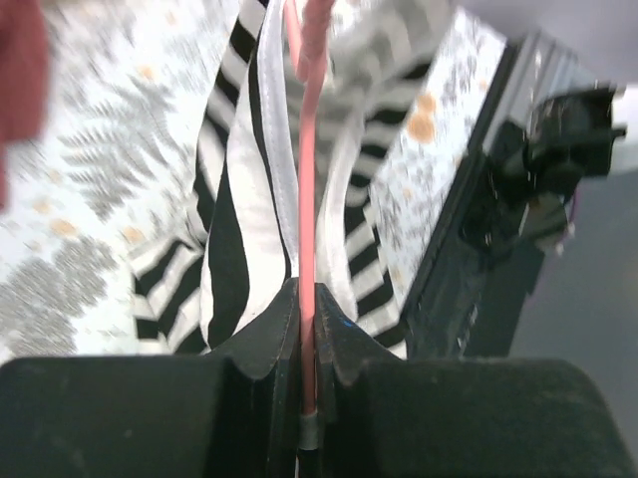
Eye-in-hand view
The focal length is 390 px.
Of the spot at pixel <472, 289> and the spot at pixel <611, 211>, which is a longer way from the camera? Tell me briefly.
The spot at pixel <611, 211> is the farther one.

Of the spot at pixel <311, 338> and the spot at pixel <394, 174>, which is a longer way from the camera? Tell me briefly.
The spot at pixel <394, 174> is the farther one.

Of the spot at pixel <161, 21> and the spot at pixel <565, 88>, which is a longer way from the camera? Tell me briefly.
The spot at pixel <565, 88> is the farther one.

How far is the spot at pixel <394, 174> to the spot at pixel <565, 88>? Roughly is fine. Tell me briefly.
Approximately 351 mm.

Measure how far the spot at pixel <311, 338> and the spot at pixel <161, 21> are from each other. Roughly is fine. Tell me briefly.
Roughly 456 mm in a straight line.

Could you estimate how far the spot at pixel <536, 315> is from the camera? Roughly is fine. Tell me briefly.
The depth is 455 mm.

